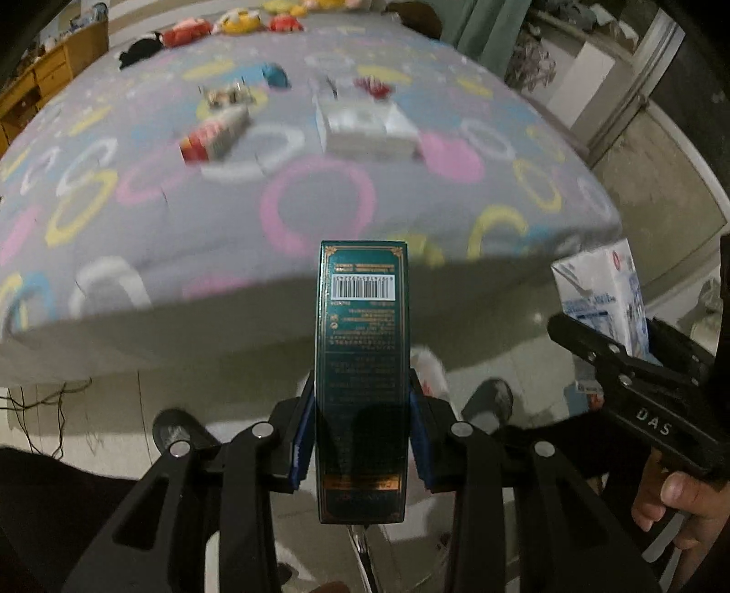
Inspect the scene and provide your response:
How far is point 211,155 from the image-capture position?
21.2cm

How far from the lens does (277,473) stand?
0.203 feet

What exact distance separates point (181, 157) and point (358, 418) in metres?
0.297

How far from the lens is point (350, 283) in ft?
0.343

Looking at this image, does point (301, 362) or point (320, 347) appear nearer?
point (320, 347)

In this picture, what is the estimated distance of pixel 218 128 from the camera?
8.24 inches

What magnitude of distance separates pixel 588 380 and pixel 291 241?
228 mm

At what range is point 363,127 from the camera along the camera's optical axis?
9.69 inches

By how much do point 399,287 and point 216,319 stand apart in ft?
0.640

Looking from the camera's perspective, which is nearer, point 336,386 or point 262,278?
point 336,386

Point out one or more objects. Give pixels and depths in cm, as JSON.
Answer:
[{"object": "blue wrapper", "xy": [276, 75], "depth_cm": 29.7}, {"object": "carton", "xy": [602, 292], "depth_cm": 10.3}, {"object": "shoe", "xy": [491, 399], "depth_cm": 57.9}, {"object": "tall dark green box", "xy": [363, 365], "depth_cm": 9.8}, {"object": "ringed bedspread", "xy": [320, 201], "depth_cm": 22.2}, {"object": "white foam tray", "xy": [365, 128], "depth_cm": 24.6}]

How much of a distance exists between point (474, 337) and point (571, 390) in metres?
0.429

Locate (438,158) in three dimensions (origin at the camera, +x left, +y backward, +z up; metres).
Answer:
(-0.088, -0.282, 0.170)

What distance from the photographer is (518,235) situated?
27.9 cm

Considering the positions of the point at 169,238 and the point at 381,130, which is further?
the point at 381,130

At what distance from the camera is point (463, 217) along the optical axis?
25.7 cm

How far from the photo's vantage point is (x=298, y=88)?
1.056 feet

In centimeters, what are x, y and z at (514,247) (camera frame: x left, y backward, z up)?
(-17.5, -28.4, 6.9)
